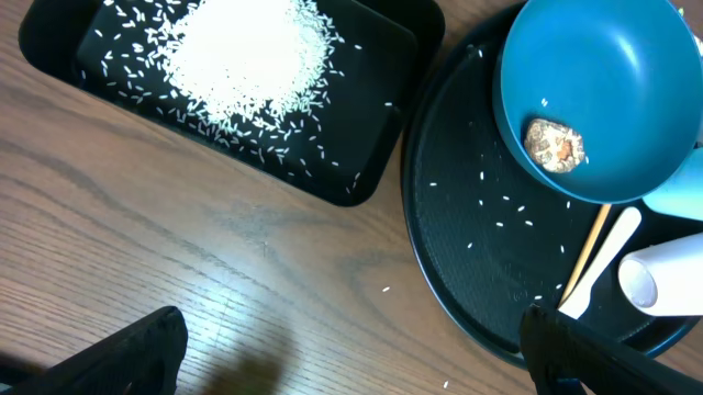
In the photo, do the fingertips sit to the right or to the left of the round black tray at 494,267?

left

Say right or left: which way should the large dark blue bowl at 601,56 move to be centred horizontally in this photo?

left

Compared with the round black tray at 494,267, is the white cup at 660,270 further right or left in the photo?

right

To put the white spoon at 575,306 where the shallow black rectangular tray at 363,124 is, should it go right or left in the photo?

left

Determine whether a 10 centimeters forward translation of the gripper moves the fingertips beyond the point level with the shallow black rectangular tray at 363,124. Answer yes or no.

no

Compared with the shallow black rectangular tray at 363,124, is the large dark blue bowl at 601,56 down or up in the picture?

up

